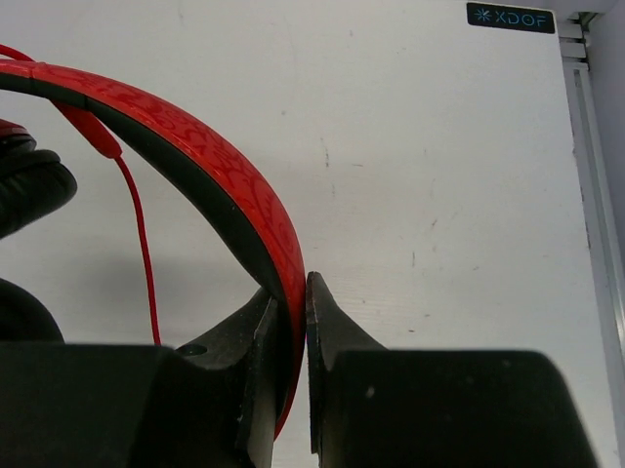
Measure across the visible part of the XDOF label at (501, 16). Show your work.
Actual size ≈ 11.0 cm
Edges: (467, 13), (553, 22)
Apparent size = √((553 − 467)² + (22 − 13)²) = 86 px
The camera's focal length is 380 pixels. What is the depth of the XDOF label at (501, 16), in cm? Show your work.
Depth = focal length × actual size ÷ apparent size = 380 × 11.0 ÷ 86 = 48.6 cm
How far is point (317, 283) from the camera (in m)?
0.143
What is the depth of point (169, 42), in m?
0.416
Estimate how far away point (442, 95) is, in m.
0.427
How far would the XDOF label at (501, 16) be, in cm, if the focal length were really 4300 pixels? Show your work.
Depth = focal length × actual size ÷ apparent size = 4300 × 11.0 ÷ 86 = 550.0 cm
